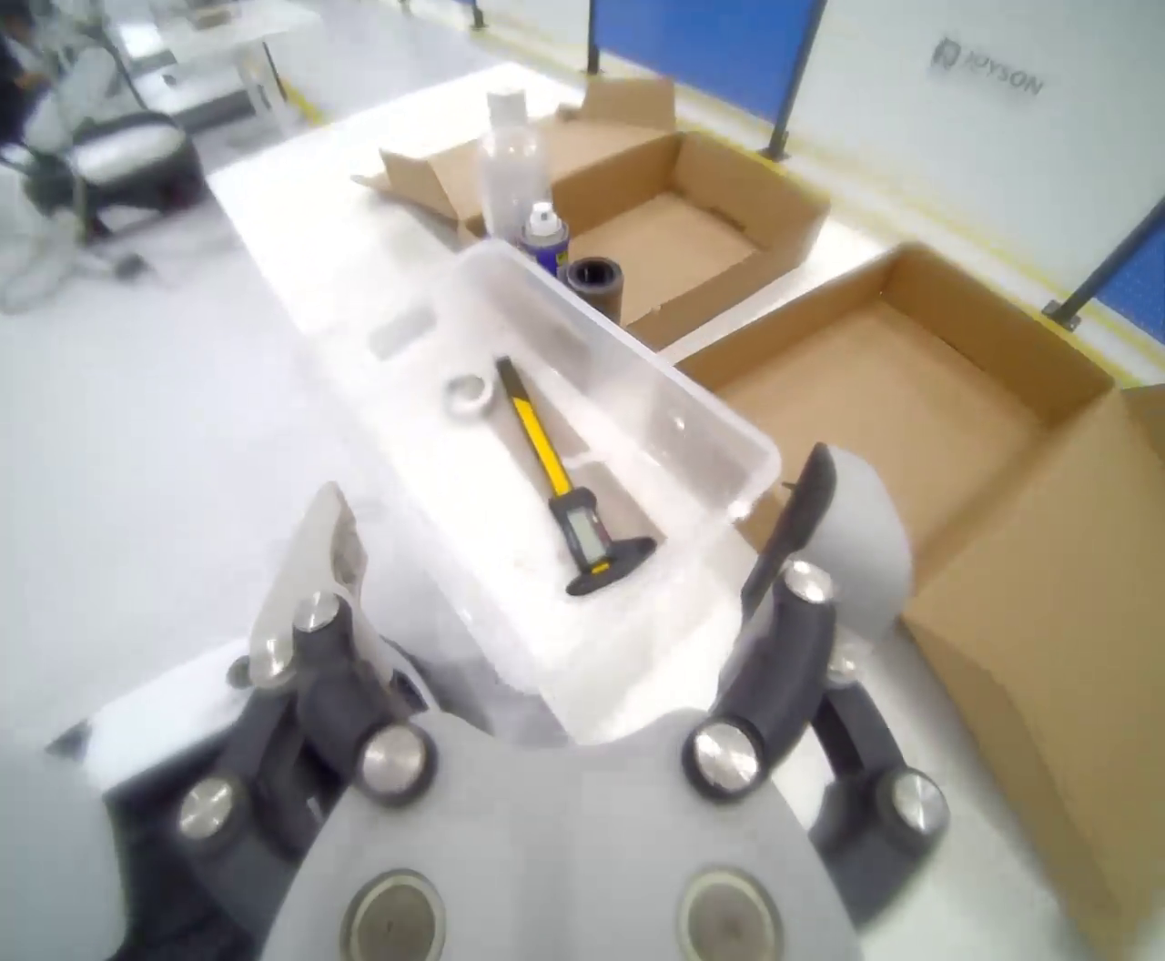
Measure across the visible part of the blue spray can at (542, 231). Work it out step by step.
Physical span ≈ 4.4 cm
Edges: (529, 217), (567, 257)
Span in pixels = √((567 - 529)² + (257 - 217)²) = 55 px
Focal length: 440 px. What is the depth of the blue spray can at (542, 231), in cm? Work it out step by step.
Depth = focal length × physical span / span in pixels = 440 × 4.4 / 55 = 35.2 cm
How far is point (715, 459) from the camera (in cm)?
30.1
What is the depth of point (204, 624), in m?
1.04
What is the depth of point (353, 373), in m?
0.36
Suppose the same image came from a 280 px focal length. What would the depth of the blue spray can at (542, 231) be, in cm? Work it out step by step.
Depth = focal length × physical span / span in pixels = 280 × 4.4 / 55 = 22.4 cm
